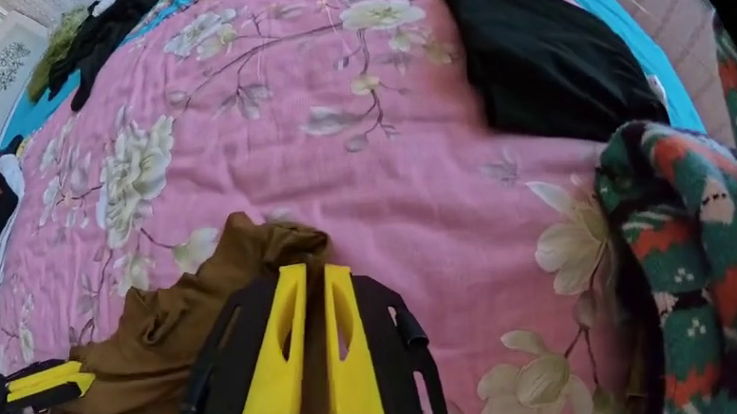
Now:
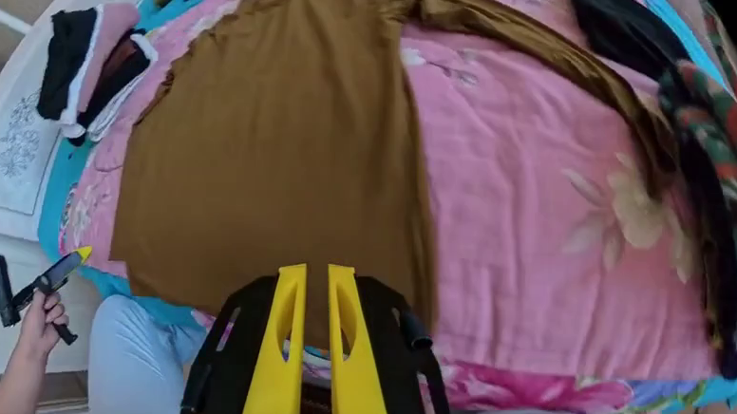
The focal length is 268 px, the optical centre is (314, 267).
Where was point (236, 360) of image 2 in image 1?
on the gripper
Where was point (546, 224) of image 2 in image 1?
out of view
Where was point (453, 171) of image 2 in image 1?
out of view
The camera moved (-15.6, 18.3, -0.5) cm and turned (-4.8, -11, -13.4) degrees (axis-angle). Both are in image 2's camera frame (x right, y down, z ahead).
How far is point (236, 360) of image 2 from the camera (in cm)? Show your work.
In image 1: it moves with the camera, so can't triangulate
Depth by eye ≈ 7.5 cm
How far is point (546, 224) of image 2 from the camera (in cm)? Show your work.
In image 1: out of view, so can't triangulate
Depth by eye ≈ 17.3 cm
